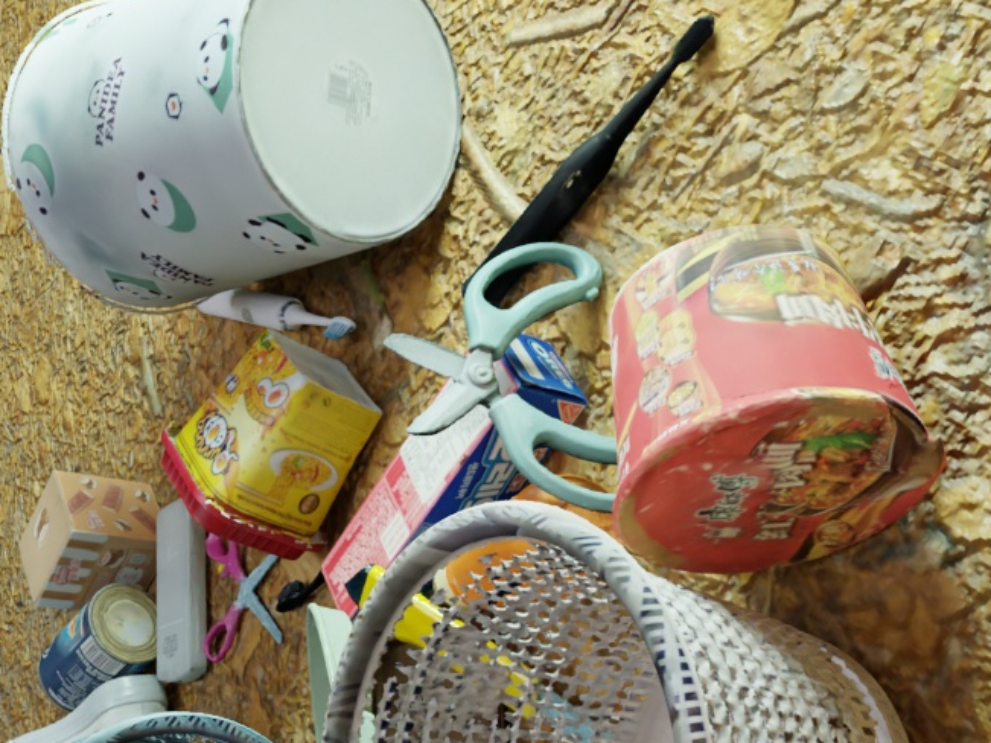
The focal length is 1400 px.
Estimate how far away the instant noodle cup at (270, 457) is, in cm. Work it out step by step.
Edges: (307, 346), (209, 533)
True size ≈ 14.7 cm
Size in the image = √((307 − 209)² + (533 − 346)²) = 211 px
Depth = focal length × true size / size in the image = 1400 × 14.7 / 211 = 97.5 cm
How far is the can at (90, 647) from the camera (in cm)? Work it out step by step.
Edges: (38, 672), (156, 612)
True size ≈ 11.3 cm
Size in the image = √((156 − 38)² + (672 − 612)²) = 132 px
Depth = focal length × true size / size in the image = 1400 × 11.3 / 132 = 119.8 cm
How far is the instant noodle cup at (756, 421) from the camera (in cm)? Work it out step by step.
Edges: (765, 225), (765, 569)
True size ≈ 15.3 cm
Size in the image = 569 − 225 = 344 px
Depth = focal length × true size / size in the image = 1400 × 15.3 / 344 = 62.3 cm
